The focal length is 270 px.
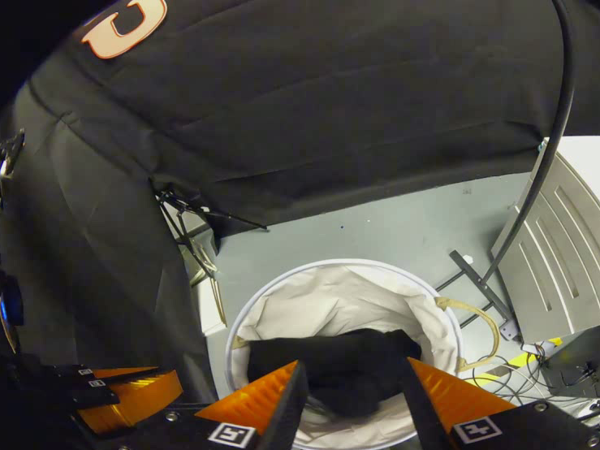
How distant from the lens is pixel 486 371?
511mm

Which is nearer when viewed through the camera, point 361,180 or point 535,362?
point 535,362

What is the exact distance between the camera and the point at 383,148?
2.798 ft

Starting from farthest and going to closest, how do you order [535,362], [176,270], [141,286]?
[176,270], [141,286], [535,362]

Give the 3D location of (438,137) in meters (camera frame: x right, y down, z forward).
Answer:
(0.486, -0.379, 0.808)

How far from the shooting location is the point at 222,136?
77.2cm

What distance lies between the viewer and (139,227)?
823mm

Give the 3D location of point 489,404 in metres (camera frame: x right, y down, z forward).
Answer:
(0.071, 0.081, 0.058)

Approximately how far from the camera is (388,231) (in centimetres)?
92.8

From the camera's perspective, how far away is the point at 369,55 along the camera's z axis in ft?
1.865

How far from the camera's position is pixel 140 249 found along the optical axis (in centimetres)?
86.2

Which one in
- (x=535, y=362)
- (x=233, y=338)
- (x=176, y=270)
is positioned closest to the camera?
(x=233, y=338)

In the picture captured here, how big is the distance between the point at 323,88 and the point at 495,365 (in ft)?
3.577

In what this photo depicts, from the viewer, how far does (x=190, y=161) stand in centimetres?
82.9

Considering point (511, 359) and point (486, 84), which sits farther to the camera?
point (486, 84)

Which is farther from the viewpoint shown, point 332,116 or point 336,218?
point 336,218

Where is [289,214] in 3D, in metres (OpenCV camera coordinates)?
(-0.044, -0.051, 1.068)

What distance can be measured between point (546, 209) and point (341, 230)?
727mm

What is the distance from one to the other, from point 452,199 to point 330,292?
0.747 meters

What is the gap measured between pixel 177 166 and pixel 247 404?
0.928 meters

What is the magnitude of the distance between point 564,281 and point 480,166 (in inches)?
29.55

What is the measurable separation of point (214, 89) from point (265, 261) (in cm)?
72.9

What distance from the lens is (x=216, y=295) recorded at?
99.7 cm
